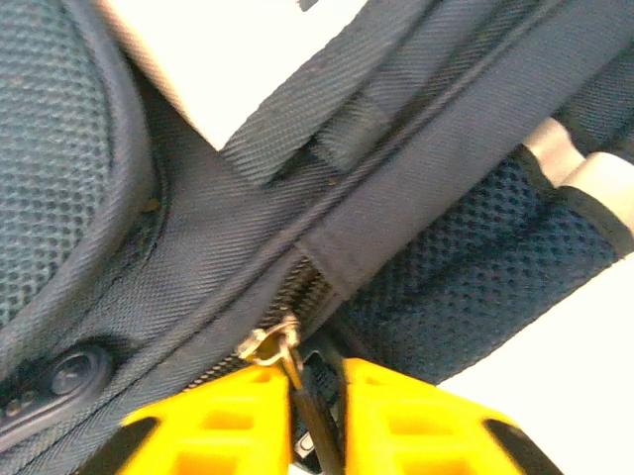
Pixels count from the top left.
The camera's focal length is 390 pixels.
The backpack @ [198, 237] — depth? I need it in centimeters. 8.5 cm
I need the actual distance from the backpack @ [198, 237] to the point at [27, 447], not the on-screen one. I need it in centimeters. 5.9 cm
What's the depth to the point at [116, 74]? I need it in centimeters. 7.2 cm
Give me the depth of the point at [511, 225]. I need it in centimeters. 10.6 cm
